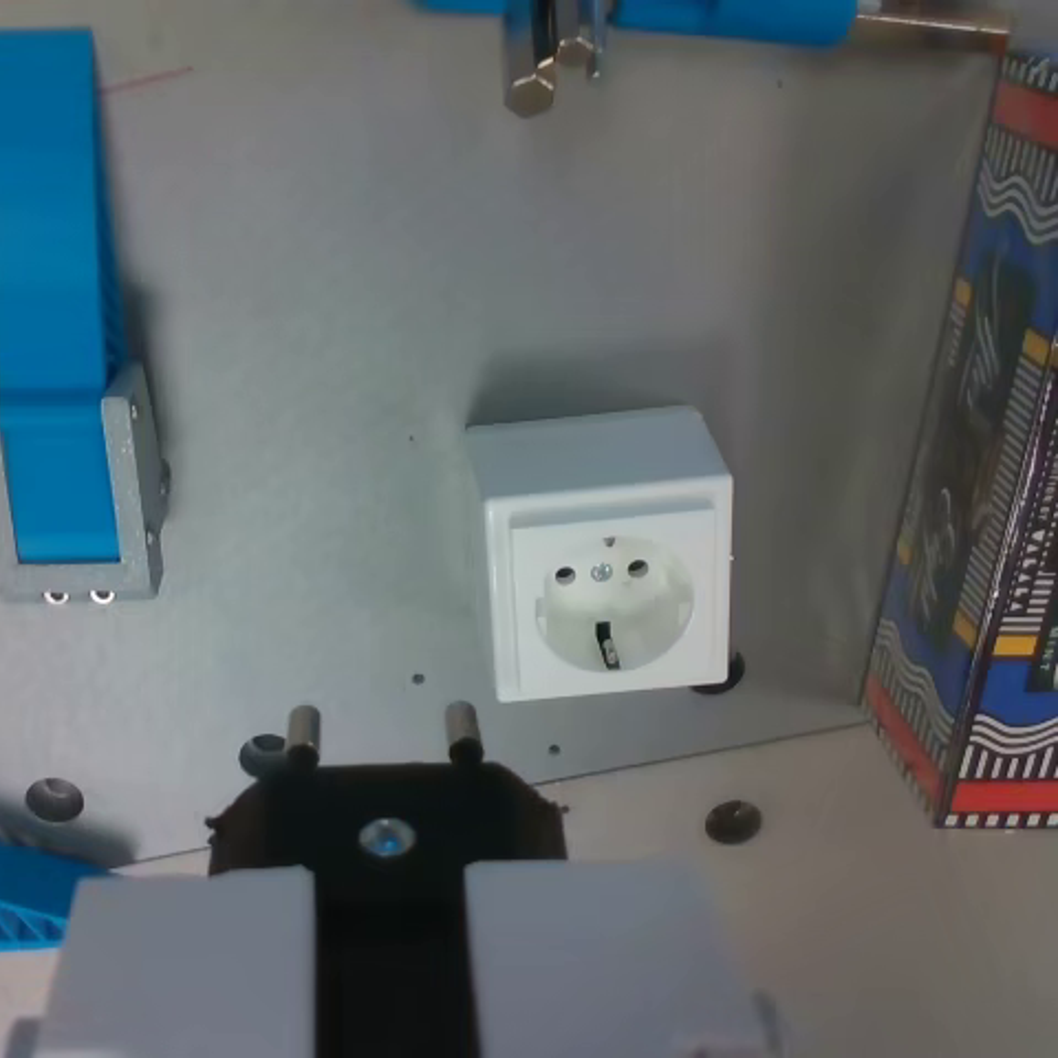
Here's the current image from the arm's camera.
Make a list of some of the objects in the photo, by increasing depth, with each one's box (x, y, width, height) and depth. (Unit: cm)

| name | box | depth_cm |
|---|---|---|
| white power socket | [467, 408, 265, 293] | 33.6 |
| colorful patterned box | [864, 55, 194, 774] | 34.1 |

